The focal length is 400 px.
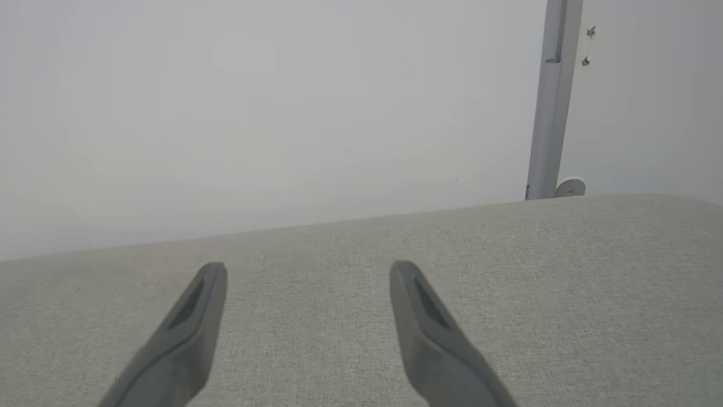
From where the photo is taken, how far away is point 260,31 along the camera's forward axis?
0.518 meters

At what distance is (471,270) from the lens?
14.49 inches

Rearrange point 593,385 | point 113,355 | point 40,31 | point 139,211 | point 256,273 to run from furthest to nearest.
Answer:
point 139,211, point 40,31, point 256,273, point 113,355, point 593,385

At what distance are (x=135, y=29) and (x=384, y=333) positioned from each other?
1.628ft

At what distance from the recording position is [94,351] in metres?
0.323

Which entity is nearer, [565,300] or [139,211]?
[565,300]

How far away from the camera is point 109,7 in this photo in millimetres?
485

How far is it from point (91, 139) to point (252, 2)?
0.317 m

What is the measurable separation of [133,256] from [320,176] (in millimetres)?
285

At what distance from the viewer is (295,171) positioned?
0.606 meters

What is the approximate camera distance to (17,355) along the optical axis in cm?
32.7

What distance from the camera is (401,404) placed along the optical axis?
265 mm

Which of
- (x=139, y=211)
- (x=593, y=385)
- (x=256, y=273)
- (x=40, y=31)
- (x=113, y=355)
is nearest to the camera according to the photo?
(x=593, y=385)

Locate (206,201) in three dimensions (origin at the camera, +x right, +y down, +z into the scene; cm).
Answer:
(-24.5, -0.3, 61.5)

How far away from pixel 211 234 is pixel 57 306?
0.274 m

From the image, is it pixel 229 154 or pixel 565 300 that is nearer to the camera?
pixel 565 300

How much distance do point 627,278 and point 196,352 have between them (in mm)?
360

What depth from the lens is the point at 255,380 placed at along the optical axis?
287mm

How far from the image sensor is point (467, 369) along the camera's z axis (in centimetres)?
7.7

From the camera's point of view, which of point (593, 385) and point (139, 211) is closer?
point (593, 385)

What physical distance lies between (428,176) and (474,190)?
7.4 cm

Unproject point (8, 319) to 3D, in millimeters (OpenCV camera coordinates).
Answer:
(-375, 125, 375)

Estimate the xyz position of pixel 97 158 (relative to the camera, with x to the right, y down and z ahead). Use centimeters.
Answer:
(-40.5, -7.0, 56.9)
